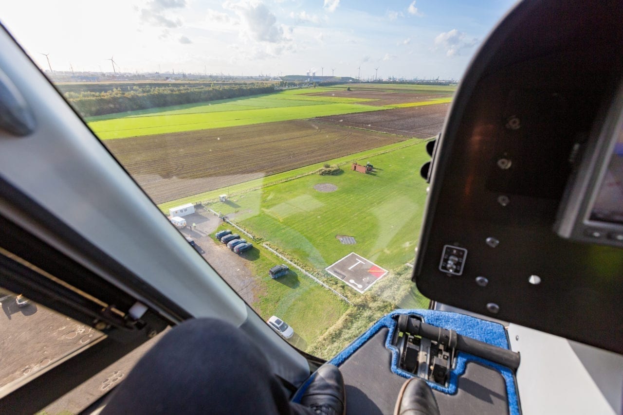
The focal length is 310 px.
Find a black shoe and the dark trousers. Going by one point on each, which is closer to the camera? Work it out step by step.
Black shoe: at (326, 392), depth ≈ 71.5 cm
Dark trousers: at (203, 374), depth ≈ 34.4 cm
Compare the depths: 34.4 < 71.5
Answer: dark trousers
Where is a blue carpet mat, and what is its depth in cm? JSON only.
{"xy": [462, 358], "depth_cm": 78.3}
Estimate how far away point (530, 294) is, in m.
0.413
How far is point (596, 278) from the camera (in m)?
0.387
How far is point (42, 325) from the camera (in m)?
0.480
